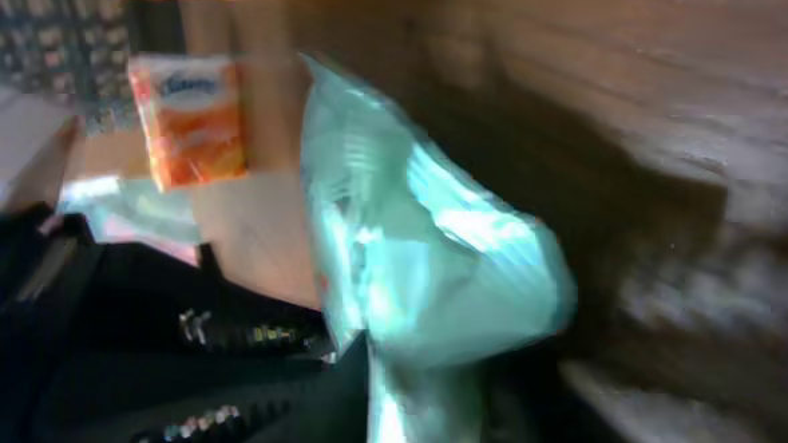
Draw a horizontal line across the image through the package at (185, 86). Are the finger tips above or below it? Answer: below
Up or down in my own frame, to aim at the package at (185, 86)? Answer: up
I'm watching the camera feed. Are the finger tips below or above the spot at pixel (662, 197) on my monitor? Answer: below
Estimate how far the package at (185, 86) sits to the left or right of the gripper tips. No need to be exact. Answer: left 13 centimetres
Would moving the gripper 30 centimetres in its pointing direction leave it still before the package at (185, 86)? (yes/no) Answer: no
